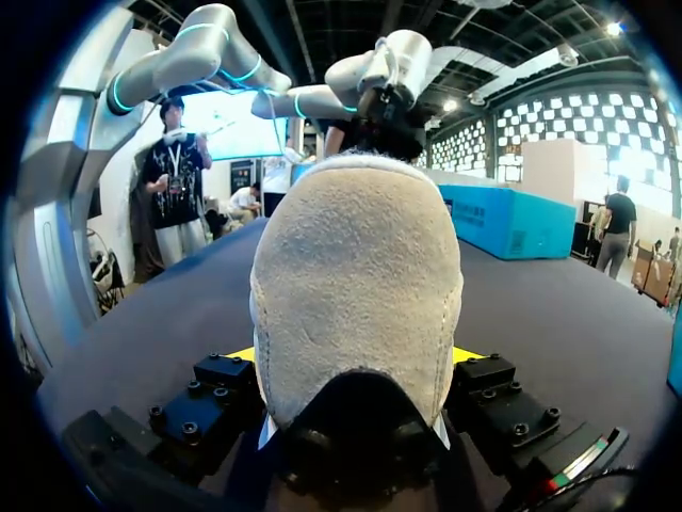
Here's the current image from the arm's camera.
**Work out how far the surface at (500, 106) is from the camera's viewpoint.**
Approximately 4547 mm.

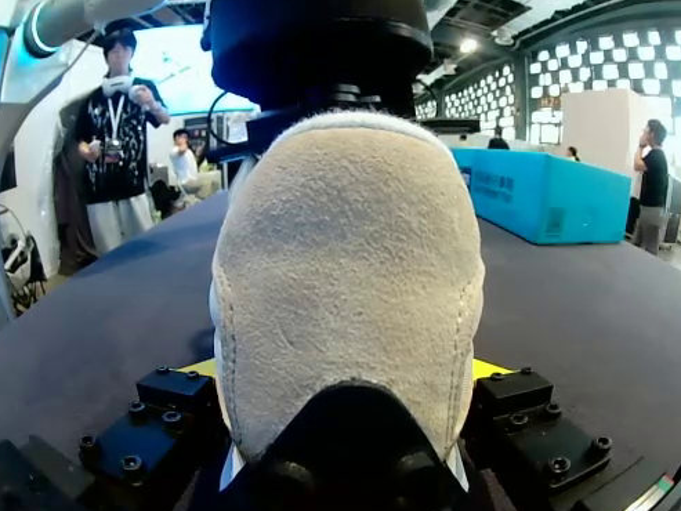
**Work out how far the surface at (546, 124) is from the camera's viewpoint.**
Approximately 4797 mm.

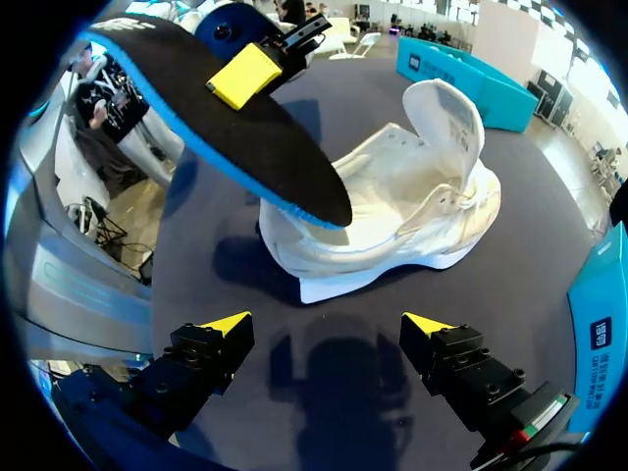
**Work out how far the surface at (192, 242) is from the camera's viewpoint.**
Approximately 243 mm.

